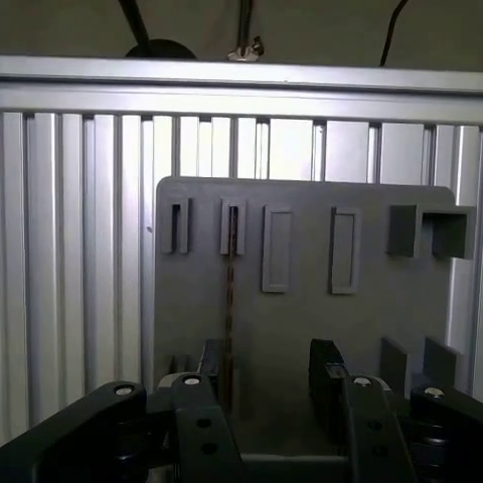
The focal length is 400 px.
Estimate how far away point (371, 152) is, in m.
0.280
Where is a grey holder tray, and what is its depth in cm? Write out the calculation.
Position in the image: (341, 262)
Edge pixels: (155, 311), (445, 324)
Size in the image = √((445 − 155)² + (324 − 311)²) = 290 px
True size ≈ 20.5 cm
Distance from the camera = focal length × true size ÷ size in the image = 400 × 20.5 ÷ 290 = 28.3 cm
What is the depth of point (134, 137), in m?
0.271
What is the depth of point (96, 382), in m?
0.281
